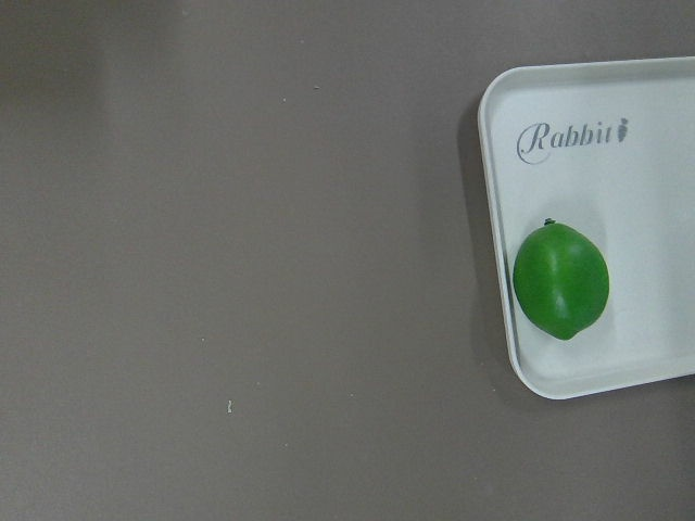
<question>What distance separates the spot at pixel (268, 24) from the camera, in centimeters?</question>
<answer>32.0 centimeters, roughly.</answer>
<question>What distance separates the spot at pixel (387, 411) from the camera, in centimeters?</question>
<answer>32.9 centimeters, roughly.</answer>
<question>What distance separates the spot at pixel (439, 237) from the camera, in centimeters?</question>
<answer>33.7 centimeters, roughly.</answer>
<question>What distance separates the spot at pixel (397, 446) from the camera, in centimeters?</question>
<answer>33.0 centimeters, roughly.</answer>
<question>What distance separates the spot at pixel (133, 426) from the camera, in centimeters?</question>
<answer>30.4 centimeters, roughly.</answer>
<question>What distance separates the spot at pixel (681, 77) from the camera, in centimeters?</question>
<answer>36.7 centimeters, roughly.</answer>
